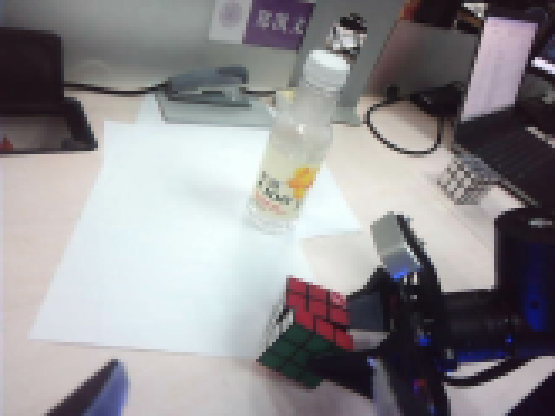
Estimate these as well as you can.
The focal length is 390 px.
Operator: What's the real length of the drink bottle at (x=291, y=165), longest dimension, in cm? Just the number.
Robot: 20.4
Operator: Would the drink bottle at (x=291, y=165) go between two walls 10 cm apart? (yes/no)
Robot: Yes.
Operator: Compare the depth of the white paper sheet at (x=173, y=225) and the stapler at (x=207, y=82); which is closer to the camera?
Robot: white paper sheet
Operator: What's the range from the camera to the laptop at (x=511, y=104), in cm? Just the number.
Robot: 98.3
